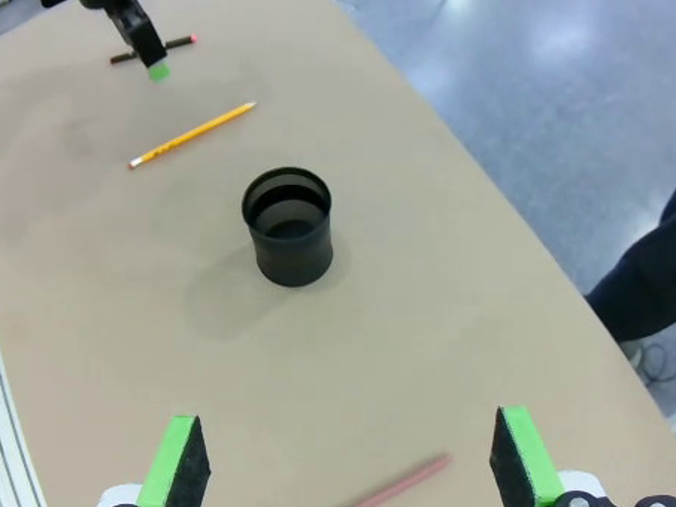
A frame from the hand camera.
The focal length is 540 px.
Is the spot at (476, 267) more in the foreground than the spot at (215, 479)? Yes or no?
No
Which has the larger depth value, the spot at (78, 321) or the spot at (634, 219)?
The spot at (634, 219)
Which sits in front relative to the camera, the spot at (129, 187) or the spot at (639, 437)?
The spot at (639, 437)
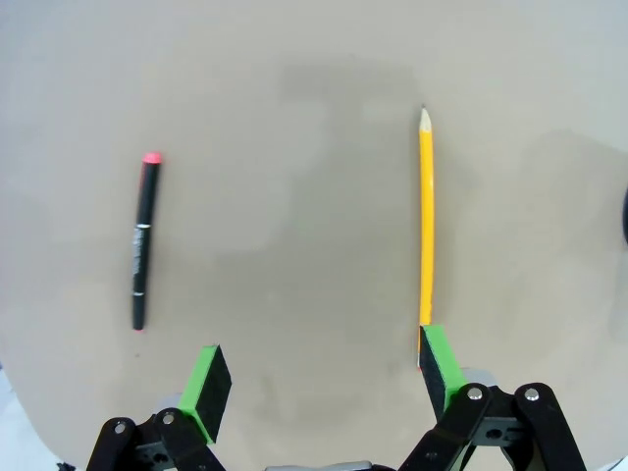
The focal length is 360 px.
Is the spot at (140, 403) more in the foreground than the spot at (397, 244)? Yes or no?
No
